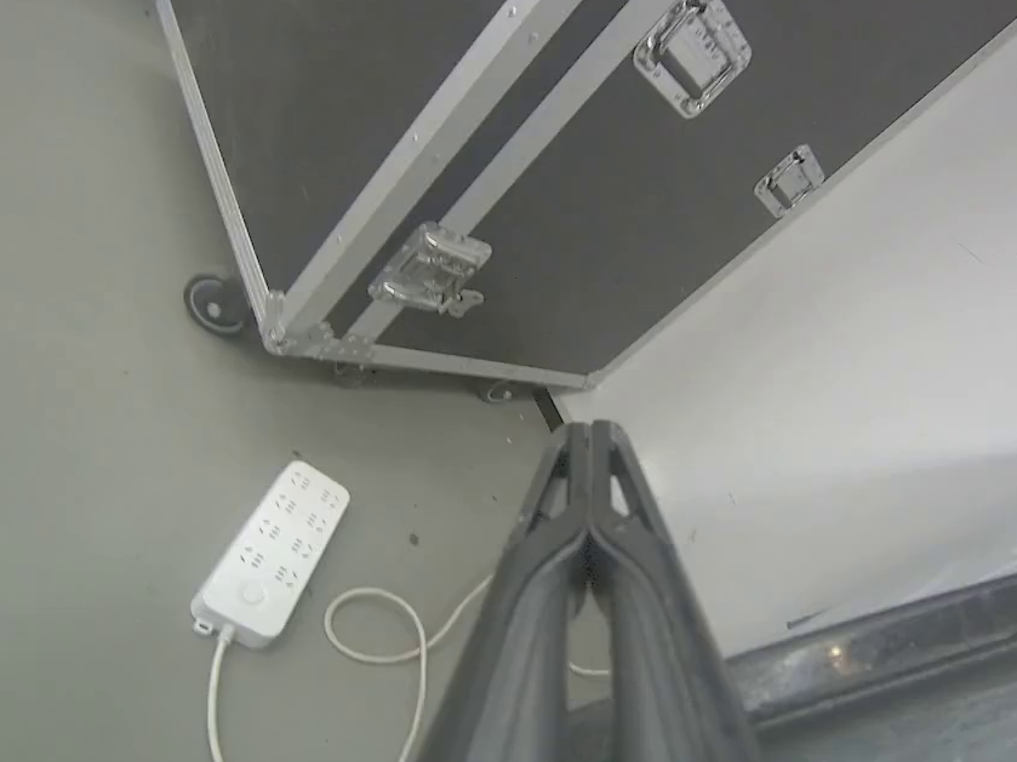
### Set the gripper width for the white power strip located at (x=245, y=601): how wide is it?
around 9.7 centimetres

